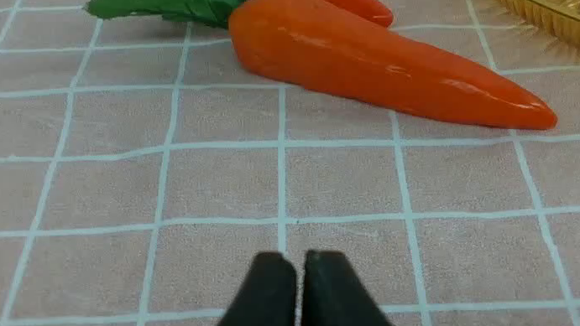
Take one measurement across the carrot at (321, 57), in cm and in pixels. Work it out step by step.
Actual size ≈ 3.8 cm
Edge pixels: (311, 90), (338, 9)
Apparent size = √((338 - 311)² + (90 - 9)²) = 85 px
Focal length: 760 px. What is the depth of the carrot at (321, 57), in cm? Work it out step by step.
Distance = focal length · actual size / apparent size = 760 · 3.8 / 85 = 34.0 cm
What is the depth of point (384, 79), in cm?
32.0
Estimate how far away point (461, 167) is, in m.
0.304
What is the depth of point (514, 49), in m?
0.359
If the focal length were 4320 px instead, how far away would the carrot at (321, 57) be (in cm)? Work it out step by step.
Distance = focal length · actual size / apparent size = 4320 · 3.8 / 85 = 193.1 cm
